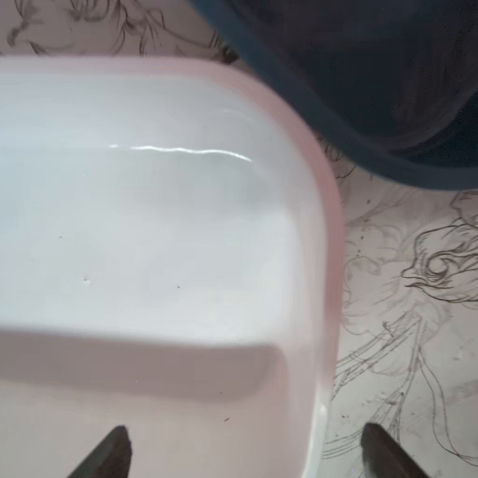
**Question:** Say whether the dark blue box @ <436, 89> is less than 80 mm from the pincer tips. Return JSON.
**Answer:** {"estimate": false}

